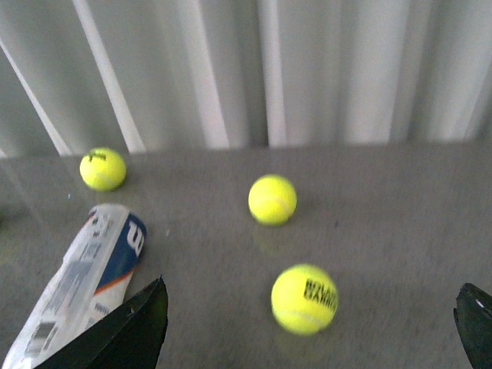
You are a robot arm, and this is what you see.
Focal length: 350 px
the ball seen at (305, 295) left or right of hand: right
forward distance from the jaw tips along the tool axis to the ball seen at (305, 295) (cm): 17.3
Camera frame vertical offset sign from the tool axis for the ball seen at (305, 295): down
